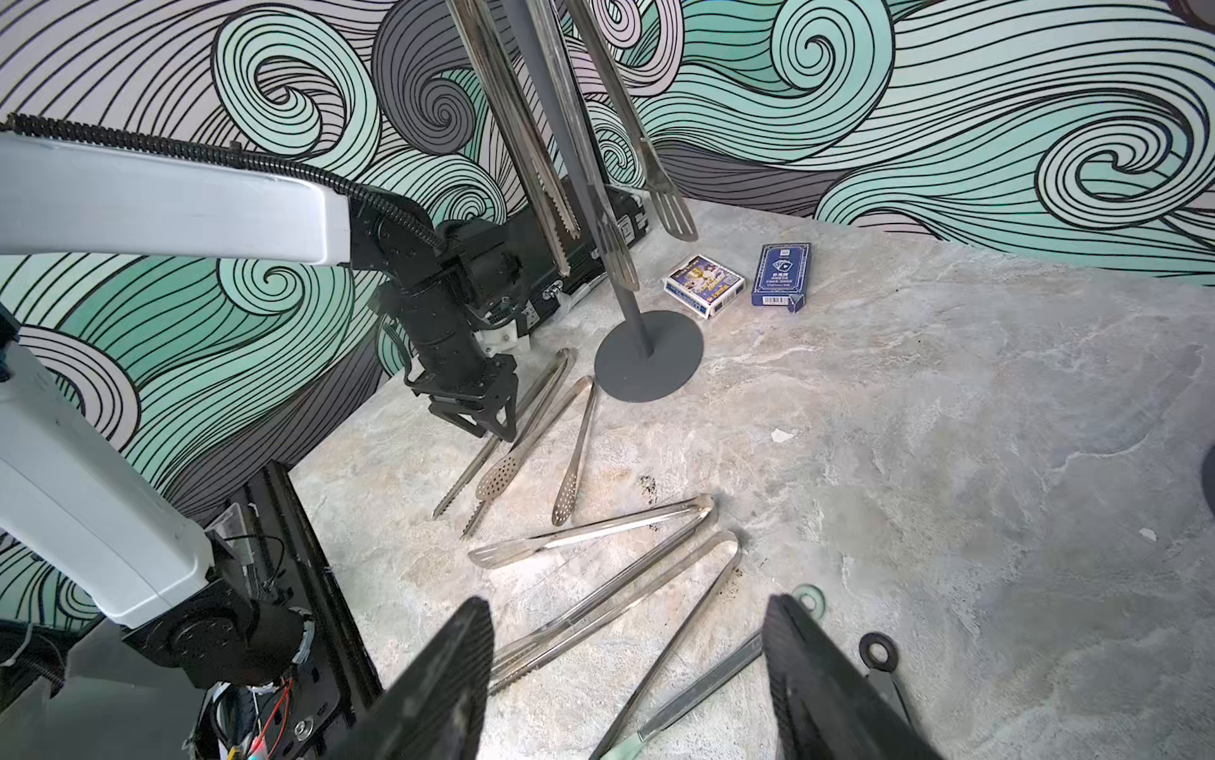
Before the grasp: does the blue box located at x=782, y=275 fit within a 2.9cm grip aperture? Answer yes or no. No.
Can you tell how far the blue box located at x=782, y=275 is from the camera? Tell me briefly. Looking through the camera, the blue box located at x=782, y=275 is about 21.2in away.
